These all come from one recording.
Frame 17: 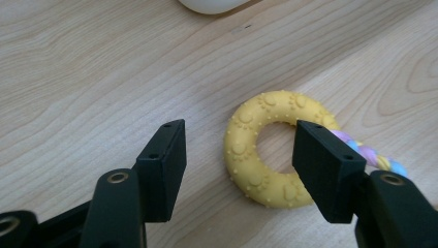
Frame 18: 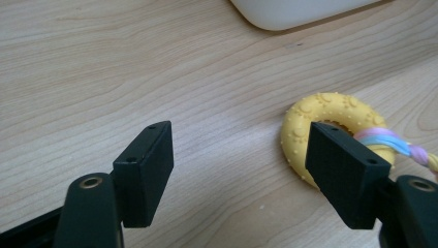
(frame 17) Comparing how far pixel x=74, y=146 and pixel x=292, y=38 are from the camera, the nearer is pixel x=74, y=146.
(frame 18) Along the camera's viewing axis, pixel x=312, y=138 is 9.5 centimetres out.
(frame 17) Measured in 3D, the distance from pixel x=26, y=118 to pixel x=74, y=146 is 4.1 centimetres.
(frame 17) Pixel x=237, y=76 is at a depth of 16.0 centimetres.
